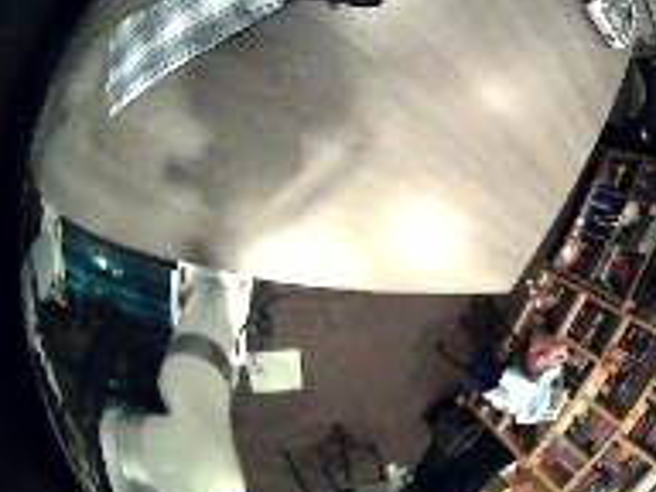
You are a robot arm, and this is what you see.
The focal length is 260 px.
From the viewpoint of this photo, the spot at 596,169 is 119.8 cm away.
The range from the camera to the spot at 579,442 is 91.3 cm.
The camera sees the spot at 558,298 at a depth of 133.6 cm.
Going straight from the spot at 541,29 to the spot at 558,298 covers 190.6 cm.
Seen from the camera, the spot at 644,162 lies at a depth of 76.1 cm.
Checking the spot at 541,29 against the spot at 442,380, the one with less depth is the spot at 541,29.
